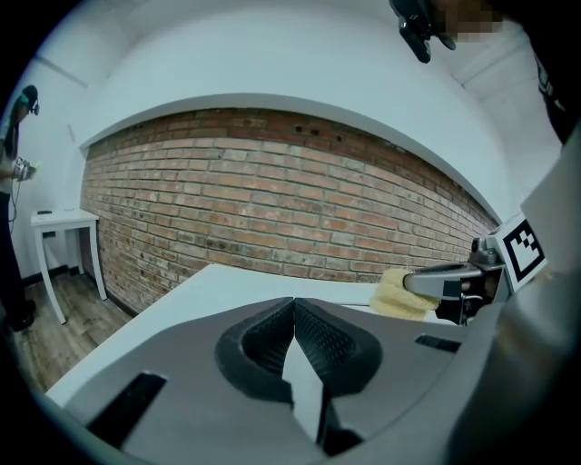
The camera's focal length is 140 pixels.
**between point (x=339, y=266) and point (x=324, y=317) which is further from camera**
point (x=339, y=266)

**Which one is less deep in the scene, point (x=242, y=281) or point (x=363, y=210)?**
point (x=242, y=281)

**Next, the distance between point (x=339, y=266) and point (x=255, y=184).**
approximately 52.5cm

